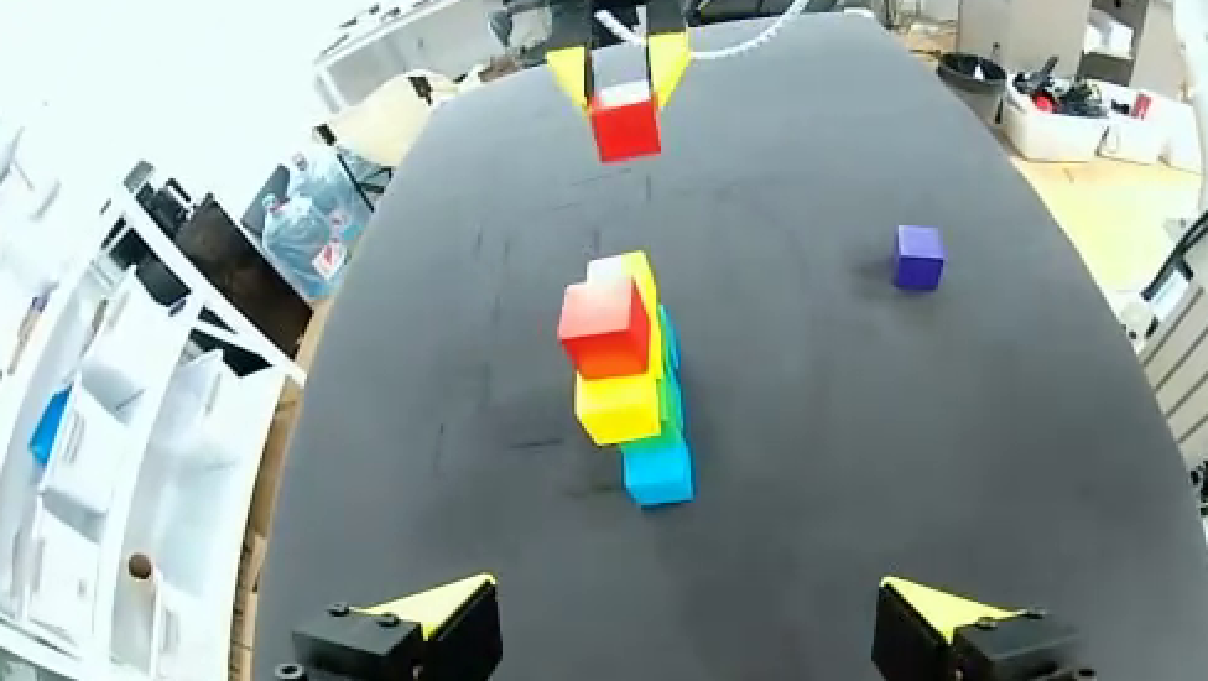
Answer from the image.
> Which direction, right or left as seen by the camera, moves the purple cube at <922, 253> horizontally farther from the red cube at <602, 333>?
a: left
b: right
b
> Should a planner that only sees the left half of the picture be able to grasp the purple cube at <922, 253>?
a: no
b: yes
a
